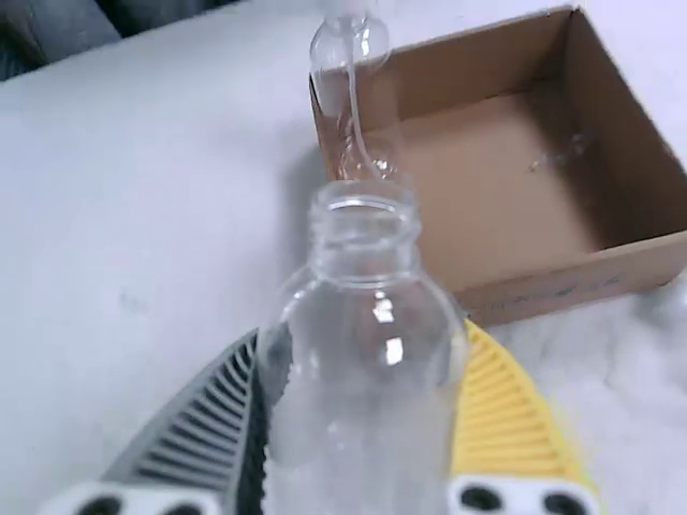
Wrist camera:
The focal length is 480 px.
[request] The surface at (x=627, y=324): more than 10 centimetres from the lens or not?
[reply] yes
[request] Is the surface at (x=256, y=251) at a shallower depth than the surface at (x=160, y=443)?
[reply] no
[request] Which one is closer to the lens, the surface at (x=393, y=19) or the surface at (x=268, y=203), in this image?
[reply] surface at (x=268, y=203)
